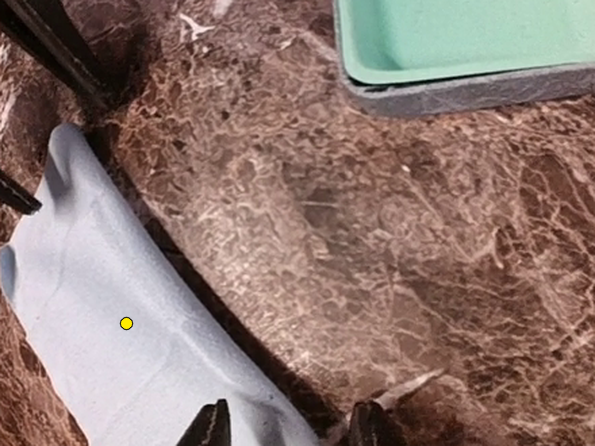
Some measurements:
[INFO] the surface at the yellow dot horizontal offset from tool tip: left 4.8 cm
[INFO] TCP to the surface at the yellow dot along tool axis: 3.4 cm
